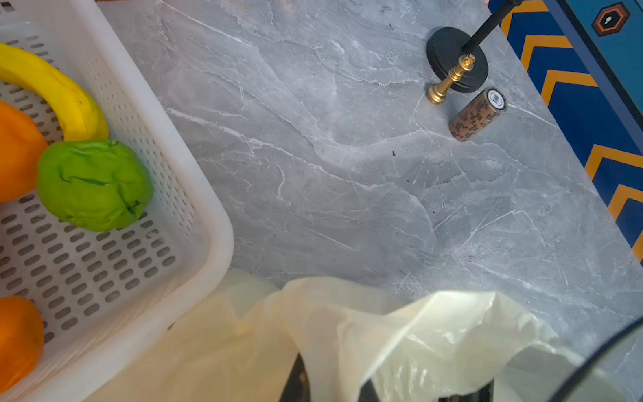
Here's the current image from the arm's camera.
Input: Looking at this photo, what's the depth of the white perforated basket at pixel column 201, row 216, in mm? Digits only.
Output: 185
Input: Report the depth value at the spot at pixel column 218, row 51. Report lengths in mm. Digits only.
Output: 343
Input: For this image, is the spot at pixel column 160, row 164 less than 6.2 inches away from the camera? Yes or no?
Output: no
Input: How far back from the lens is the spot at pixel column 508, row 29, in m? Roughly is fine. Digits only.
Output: 0.59
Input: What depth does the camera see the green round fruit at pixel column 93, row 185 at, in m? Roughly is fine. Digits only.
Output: 0.20
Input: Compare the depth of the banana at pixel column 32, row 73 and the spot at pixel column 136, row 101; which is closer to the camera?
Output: spot at pixel column 136, row 101
